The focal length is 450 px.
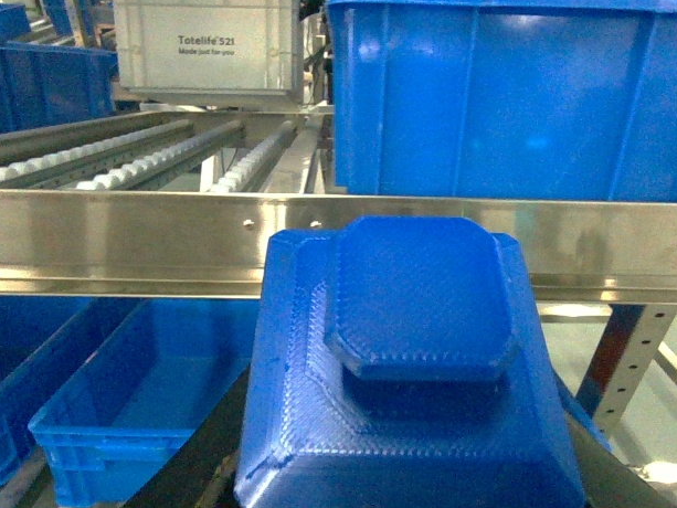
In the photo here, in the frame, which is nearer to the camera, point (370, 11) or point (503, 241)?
point (503, 241)

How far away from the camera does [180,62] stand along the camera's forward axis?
1.006 meters

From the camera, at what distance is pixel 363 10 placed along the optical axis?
325mm

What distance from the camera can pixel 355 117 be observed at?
35.5 cm

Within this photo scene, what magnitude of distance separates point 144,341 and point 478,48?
90.3 cm

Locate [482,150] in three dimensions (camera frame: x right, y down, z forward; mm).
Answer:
(116, -84, 362)

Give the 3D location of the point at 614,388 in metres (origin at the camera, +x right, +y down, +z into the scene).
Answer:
(0.434, 0.212, 0.687)

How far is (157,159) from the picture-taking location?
2.242 ft

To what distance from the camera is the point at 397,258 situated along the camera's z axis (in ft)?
0.216

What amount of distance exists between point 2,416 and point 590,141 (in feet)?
2.970

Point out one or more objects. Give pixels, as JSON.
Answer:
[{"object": "steel shelf rail", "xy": [115, 236]}]

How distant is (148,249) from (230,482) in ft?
1.175

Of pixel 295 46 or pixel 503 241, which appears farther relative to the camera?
pixel 295 46

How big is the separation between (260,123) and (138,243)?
0.939 m

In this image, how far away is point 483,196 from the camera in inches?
14.92

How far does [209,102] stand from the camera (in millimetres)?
1062

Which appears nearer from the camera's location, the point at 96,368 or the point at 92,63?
the point at 96,368

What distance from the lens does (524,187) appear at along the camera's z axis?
376 mm
